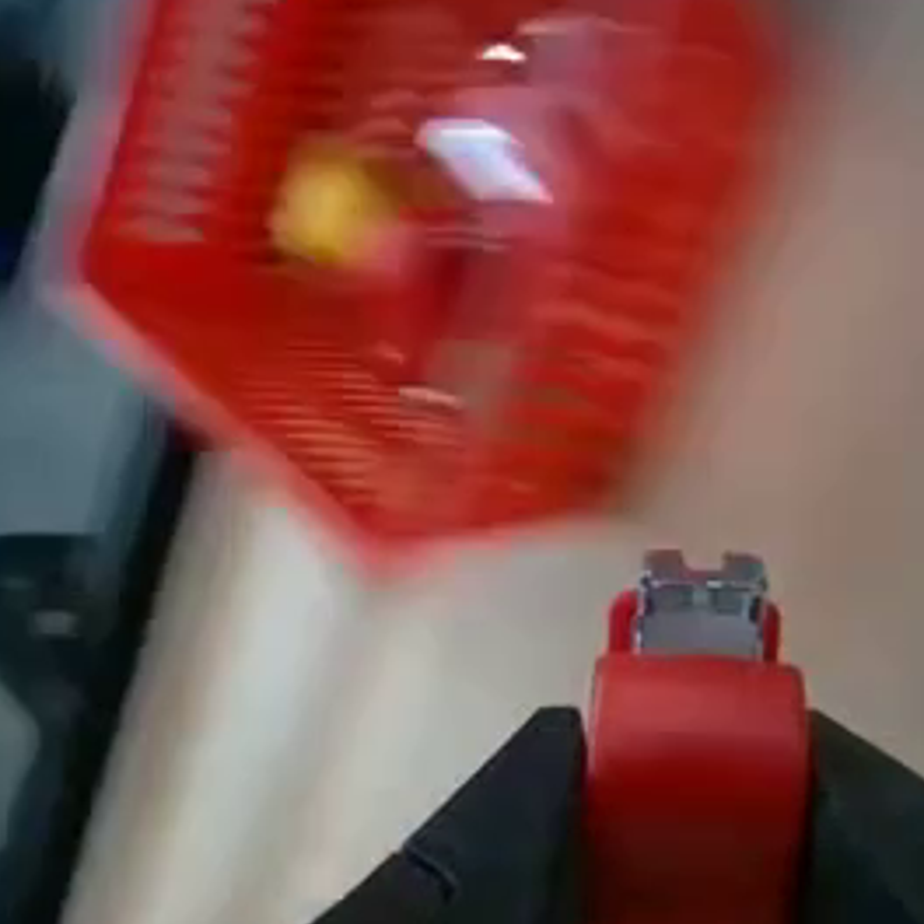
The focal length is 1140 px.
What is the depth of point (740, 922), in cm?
9.2
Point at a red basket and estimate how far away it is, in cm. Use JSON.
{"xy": [446, 232], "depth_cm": 25.1}
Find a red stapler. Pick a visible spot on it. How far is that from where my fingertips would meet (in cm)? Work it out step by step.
Where the fingertips would meet: at (680, 786), depth ~ 11.0 cm
Red stapler: at (694, 806), depth ~ 8.7 cm
Ahead = object depth - fingertip depth = 8.7 - 11.0 = -2.3 cm
Right of the fingertips ~ -0.1 cm
Down from the fingertips ~ -0.2 cm
Total distance = sqrt(ahead**2 + right**2 + down**2) = sqrt((-2.3)**2 + (-0.1)**2 + (-0.2)**2) = 2.3 cm
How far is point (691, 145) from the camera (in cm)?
19.9
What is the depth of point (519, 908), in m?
0.068
